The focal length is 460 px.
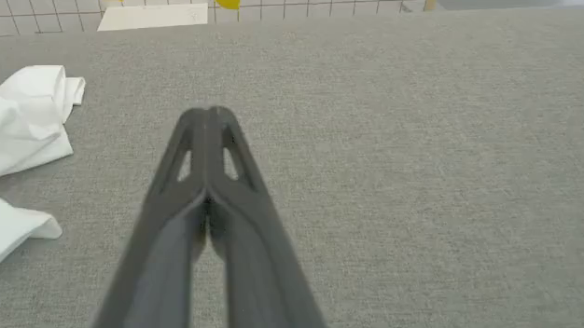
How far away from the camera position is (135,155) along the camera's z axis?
29.2cm

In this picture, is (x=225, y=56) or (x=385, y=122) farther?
(x=225, y=56)

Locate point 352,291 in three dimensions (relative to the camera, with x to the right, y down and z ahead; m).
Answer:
(0.027, 0.061, 0.244)

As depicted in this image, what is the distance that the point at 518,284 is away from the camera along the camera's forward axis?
0.837 ft

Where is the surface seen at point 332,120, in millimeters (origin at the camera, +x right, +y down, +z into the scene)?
(27, -31, 328)

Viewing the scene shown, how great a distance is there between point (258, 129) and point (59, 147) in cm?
13.6

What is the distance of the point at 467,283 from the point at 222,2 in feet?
2.670

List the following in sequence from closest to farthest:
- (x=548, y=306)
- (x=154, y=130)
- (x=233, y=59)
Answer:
(x=548, y=306) → (x=154, y=130) → (x=233, y=59)

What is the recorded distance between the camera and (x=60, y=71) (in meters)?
0.308

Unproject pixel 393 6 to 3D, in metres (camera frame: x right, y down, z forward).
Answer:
(0.213, -0.334, 0.991)

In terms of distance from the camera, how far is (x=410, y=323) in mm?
237

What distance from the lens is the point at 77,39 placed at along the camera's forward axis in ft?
1.348

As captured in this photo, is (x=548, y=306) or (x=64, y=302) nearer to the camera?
(x=64, y=302)

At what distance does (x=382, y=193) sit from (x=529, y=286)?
8.0 centimetres

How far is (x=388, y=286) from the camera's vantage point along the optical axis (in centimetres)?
24.8

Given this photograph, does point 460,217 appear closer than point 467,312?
No

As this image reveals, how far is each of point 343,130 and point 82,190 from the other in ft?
0.573

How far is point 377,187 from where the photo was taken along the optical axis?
0.289 m

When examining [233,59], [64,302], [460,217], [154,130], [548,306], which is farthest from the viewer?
[233,59]

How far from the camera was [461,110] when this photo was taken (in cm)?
34.4

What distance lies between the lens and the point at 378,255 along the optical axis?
25.8cm

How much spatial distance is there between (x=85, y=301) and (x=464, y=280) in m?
0.187

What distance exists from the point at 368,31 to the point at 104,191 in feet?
0.938
